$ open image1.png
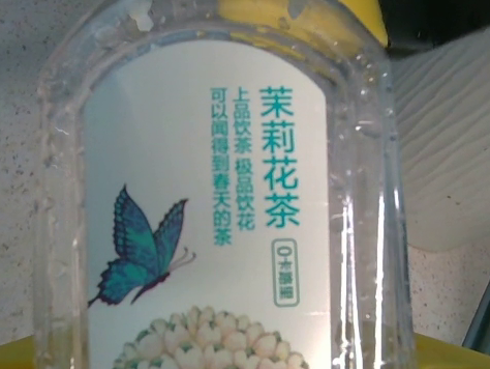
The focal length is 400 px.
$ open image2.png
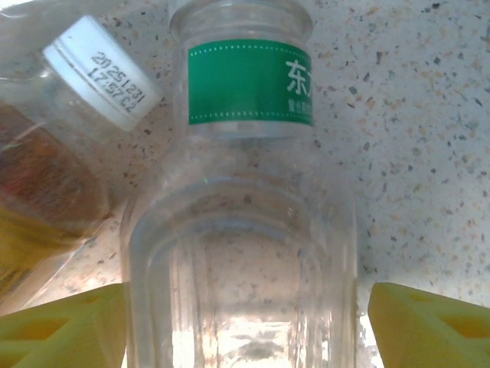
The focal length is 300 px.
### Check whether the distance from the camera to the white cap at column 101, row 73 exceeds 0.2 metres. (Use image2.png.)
no

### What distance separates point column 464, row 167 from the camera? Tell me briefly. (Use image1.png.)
Depth: 0.359 metres.

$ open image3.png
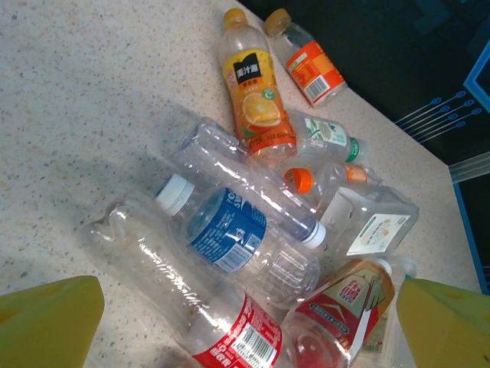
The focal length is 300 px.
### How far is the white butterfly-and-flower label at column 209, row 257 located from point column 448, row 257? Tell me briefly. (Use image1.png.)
Approximately 0.488 metres.

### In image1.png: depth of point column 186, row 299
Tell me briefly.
Roughly 0.047 metres.

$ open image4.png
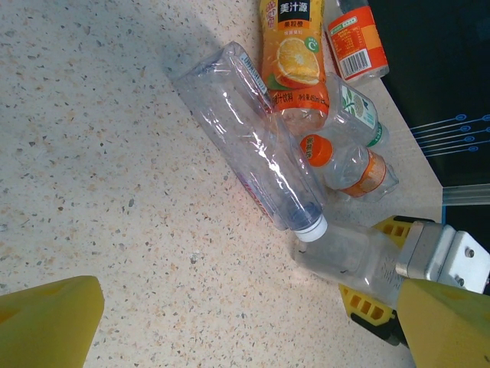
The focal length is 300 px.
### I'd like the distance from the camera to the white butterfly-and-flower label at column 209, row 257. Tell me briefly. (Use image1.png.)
Maybe 0.048 metres.

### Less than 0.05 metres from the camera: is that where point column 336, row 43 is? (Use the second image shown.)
no

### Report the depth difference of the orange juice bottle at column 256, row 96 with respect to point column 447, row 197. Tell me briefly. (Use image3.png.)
Just about -0.375 metres.

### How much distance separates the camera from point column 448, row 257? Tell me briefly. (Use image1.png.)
Roughly 0.467 metres.

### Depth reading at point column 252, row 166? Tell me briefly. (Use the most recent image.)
Approximately 0.234 metres.

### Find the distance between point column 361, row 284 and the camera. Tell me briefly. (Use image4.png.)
0.244 metres from the camera.

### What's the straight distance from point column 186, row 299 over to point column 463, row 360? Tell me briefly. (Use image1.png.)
~0.054 metres

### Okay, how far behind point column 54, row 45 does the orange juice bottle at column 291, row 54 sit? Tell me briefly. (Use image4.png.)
Around 0.083 metres deeper.

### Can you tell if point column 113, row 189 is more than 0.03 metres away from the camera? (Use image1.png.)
yes

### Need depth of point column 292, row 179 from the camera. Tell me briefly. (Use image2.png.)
Its depth is about 0.117 metres.

